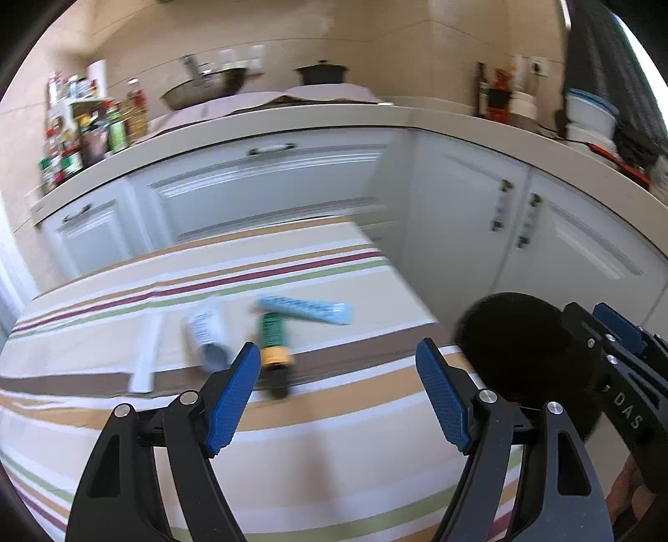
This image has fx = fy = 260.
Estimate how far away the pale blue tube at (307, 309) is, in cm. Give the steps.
True size ≈ 8.6 cm
Edge pixels: (258, 304), (351, 314)
Apparent size = √((351 - 258)² + (314 - 304)²) = 94 px
Distance from the camera = focal length · true size / apparent size = 260 · 8.6 / 94 = 23.8 cm
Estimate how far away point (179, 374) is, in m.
0.18
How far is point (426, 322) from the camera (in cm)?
22.1
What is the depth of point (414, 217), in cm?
78.4
